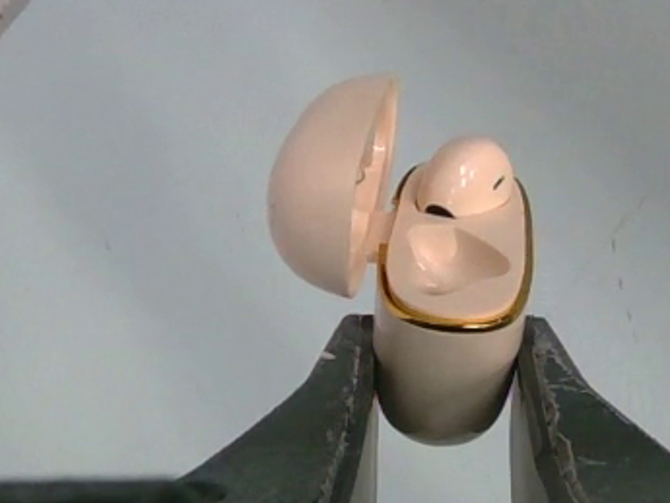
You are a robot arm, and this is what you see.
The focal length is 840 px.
**Question:** what depth is the spot at pixel (472, 86) at
Roughly is fine. Reply in plain English.
**Answer:** Seen from the camera, the spot at pixel (472, 86) lies at a depth of 43 cm.

**Question:** How far away does the spot at pixel (552, 218) sit from the point where this was shot? Roughly is fine. Reply in plain English.
**Answer:** The distance from the camera to the spot at pixel (552, 218) is 40 cm.

**Question:** please estimate depth for the spot at pixel (214, 369)
Roughly is fine. Reply in plain English.
**Answer:** Measured from the camera, the spot at pixel (214, 369) is 48 cm away.

**Question:** How far is the spot at pixel (552, 218) located from the spot at pixel (214, 369)? Roughly is fine. Reply in plain English.
**Answer:** The distance separating the spot at pixel (552, 218) and the spot at pixel (214, 369) is roughly 21 cm.

